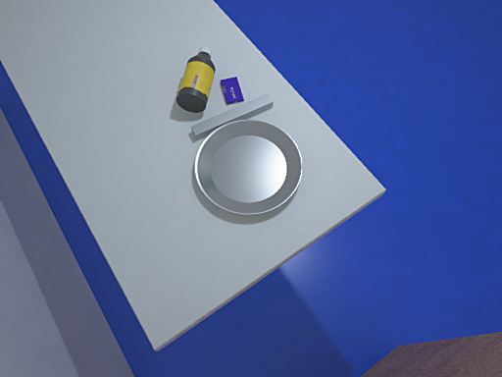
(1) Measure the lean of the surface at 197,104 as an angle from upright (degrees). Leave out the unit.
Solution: 0
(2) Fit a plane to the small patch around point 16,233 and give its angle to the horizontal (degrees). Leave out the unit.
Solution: 90
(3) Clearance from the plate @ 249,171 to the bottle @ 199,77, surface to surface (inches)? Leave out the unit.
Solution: 2.1
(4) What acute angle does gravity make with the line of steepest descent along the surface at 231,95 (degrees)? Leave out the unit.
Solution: 89
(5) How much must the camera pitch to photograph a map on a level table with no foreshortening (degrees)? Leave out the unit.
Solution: 25
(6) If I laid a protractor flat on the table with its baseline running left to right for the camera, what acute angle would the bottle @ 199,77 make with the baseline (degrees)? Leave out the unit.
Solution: 81
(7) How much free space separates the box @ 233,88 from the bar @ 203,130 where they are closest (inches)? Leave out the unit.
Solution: 0.7
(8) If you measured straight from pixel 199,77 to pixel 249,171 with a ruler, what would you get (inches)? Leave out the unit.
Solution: 8.8
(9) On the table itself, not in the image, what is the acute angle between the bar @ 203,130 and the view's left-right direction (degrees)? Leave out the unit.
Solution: 28
